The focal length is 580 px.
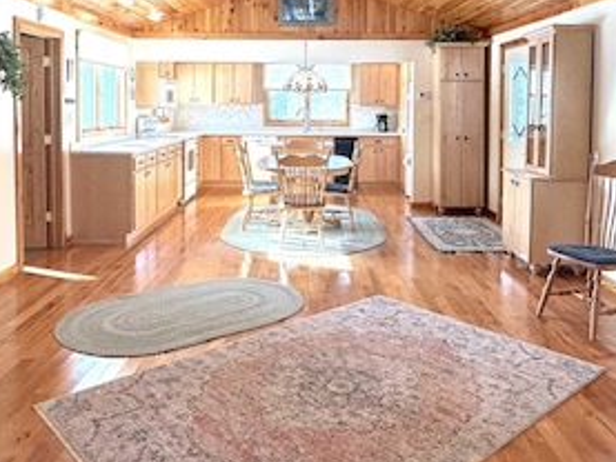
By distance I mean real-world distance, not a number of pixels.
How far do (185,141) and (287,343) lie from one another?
468cm

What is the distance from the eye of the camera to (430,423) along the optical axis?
264 cm

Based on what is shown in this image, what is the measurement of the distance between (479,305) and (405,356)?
1.04 meters

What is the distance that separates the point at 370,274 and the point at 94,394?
239 cm

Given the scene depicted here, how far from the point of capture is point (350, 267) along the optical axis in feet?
16.0

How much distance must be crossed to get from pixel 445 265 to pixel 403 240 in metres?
0.85

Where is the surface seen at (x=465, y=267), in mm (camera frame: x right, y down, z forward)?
(1311, 253, 4932)

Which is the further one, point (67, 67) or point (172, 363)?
point (67, 67)

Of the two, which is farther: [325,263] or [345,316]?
[325,263]

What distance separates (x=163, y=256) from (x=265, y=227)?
1352 millimetres

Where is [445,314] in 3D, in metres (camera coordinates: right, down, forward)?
(0.89, 0.49, 3.88)

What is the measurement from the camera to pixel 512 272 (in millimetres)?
4835

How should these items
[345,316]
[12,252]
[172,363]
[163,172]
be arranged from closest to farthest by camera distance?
[172,363] < [345,316] < [12,252] < [163,172]

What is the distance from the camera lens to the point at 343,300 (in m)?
4.10

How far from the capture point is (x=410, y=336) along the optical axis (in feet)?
11.5

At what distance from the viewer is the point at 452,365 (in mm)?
3161

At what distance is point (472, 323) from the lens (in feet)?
12.3

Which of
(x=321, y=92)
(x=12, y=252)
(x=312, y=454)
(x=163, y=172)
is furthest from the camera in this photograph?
(x=321, y=92)

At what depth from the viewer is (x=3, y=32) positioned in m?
4.12

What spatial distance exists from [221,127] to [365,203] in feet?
8.41

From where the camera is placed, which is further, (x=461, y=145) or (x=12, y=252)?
(x=461, y=145)

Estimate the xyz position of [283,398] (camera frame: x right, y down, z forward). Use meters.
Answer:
(-0.11, 0.72, 2.81)

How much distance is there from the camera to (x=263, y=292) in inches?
166
